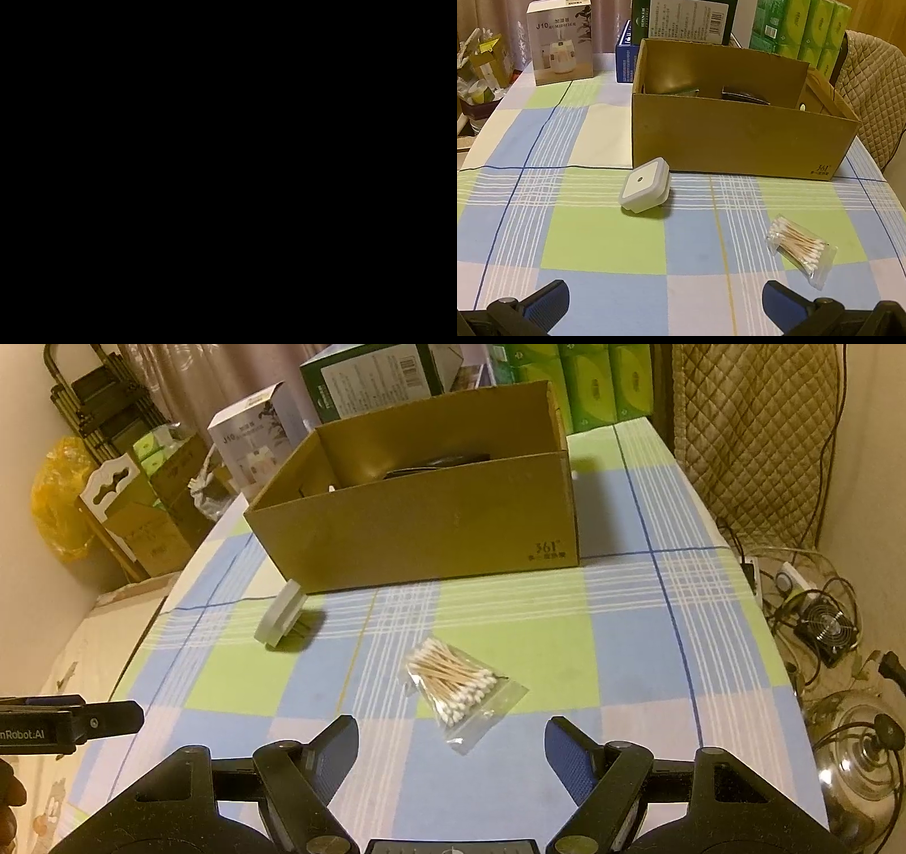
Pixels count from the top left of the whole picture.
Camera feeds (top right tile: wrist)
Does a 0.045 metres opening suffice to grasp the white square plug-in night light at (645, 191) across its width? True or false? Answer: False
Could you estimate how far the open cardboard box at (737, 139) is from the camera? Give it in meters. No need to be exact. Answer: 0.38 metres
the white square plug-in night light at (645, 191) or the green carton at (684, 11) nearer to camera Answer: The white square plug-in night light
